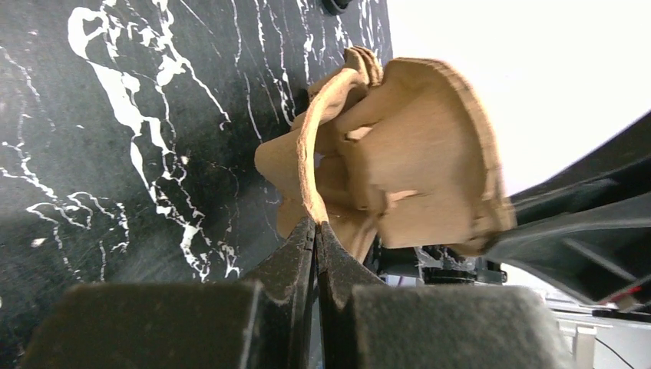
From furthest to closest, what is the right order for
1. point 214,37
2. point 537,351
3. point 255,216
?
point 255,216
point 214,37
point 537,351

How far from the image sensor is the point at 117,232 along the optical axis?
0.139 meters

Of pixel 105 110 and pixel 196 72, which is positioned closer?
pixel 105 110

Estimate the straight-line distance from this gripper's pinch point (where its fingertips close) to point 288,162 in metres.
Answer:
0.032

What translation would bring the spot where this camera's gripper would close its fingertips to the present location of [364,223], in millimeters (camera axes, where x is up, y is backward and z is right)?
(-1, -22, 25)

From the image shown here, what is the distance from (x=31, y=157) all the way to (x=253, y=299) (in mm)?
123

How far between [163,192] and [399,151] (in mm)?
114

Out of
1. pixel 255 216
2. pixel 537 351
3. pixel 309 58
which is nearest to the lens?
pixel 537 351

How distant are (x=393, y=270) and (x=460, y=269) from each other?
89 millimetres

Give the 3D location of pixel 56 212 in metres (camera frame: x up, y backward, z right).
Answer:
(-0.009, -0.119, -0.096)

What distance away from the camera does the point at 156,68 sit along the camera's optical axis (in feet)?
0.520

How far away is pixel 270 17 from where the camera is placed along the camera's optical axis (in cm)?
24.5

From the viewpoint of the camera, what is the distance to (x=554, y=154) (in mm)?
576

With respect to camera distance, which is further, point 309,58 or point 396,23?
point 396,23

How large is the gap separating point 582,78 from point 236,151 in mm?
586

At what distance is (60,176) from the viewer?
4.75 inches

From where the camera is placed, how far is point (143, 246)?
151mm

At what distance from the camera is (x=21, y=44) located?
111mm

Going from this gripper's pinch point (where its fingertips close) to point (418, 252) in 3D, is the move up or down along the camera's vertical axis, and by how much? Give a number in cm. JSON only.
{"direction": "down", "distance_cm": 6.3}

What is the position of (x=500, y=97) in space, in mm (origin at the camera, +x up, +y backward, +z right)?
(158, -575, 317)

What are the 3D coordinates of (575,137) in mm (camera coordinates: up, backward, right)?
(84, -554, 433)

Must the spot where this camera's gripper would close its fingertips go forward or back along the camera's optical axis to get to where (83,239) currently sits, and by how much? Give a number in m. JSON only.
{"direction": "back", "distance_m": 0.022}

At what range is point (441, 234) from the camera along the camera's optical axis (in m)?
0.167

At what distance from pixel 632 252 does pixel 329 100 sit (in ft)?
0.552

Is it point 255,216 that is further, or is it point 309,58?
point 309,58

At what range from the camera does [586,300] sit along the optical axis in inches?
6.60

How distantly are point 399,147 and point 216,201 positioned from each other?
0.108 m
